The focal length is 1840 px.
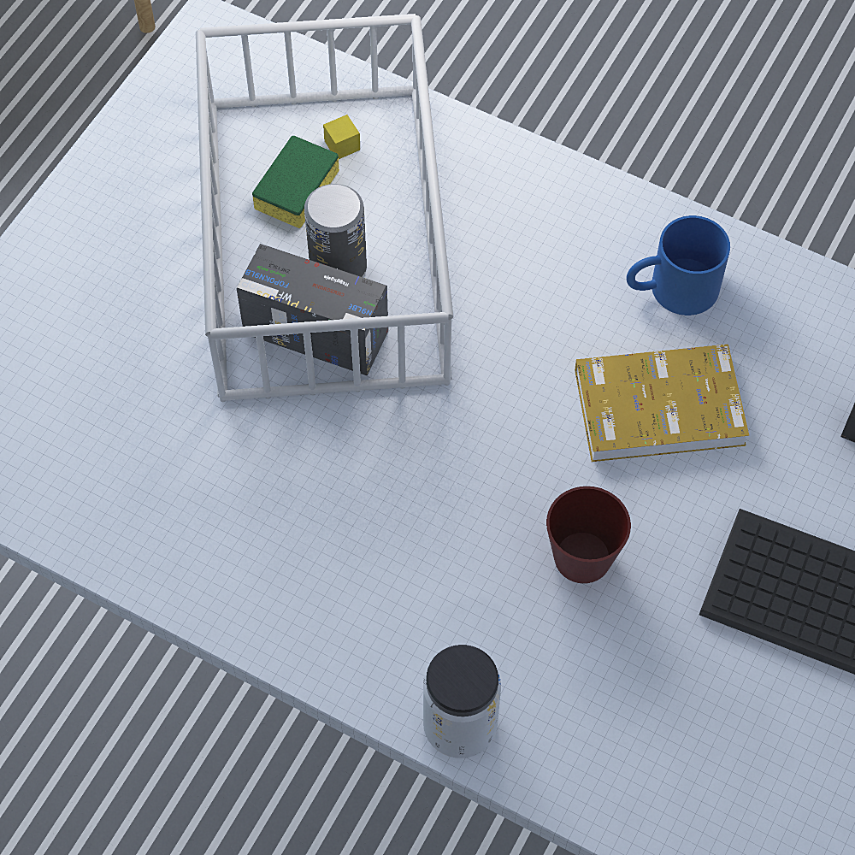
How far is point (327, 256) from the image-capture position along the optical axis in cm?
206.4

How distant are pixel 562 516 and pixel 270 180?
0.55m

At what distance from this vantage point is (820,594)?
1.93 meters

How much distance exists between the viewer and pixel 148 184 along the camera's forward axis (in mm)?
2200

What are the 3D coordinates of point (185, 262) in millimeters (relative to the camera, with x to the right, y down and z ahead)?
(-282, -191, 2145)

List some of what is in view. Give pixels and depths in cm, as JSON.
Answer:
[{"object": "can", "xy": [336, 228], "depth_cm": 202.1}, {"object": "jar", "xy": [461, 701], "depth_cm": 174.6}]

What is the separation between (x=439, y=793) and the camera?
257.5cm

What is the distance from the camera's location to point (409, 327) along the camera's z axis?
2.10 metres

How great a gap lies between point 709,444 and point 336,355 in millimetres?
423

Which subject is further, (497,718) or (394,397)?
(394,397)

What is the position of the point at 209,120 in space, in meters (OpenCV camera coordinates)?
(-0.252, -0.355, 2.129)

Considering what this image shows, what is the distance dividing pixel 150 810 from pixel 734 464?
1029 mm

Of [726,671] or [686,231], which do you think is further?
[686,231]

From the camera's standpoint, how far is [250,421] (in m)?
2.04

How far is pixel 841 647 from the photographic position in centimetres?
189.4

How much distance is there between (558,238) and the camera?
2.16 metres

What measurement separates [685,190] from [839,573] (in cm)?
127.0

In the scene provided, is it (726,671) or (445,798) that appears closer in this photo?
(726,671)
